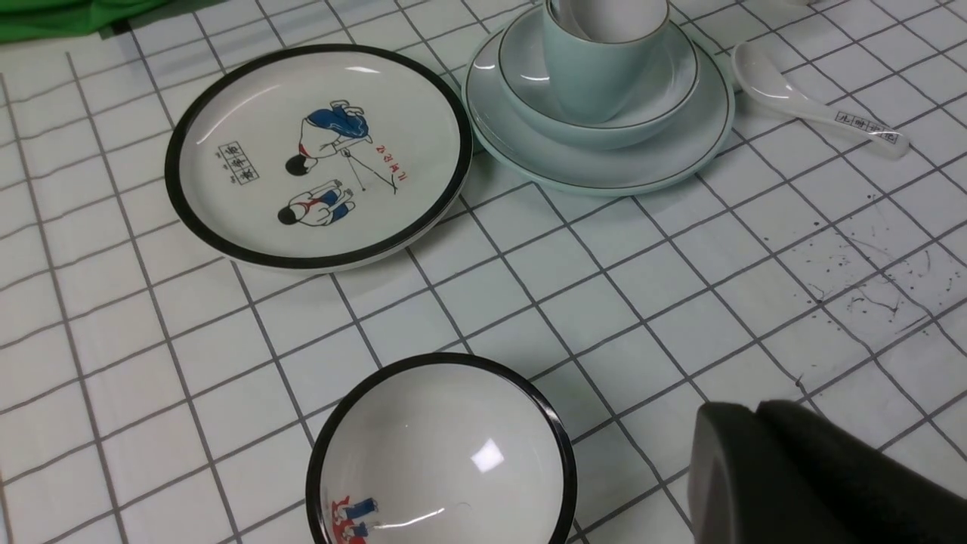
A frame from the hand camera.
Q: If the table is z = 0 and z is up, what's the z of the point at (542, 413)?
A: Its height is 5cm.
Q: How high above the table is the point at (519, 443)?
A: Its height is 3cm.
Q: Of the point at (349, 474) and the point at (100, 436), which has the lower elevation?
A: It's the point at (100, 436).
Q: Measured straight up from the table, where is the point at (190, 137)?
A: Its height is 2cm.
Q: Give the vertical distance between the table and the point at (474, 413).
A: Its height is 3cm.
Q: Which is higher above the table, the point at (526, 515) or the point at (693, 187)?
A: It's the point at (526, 515).
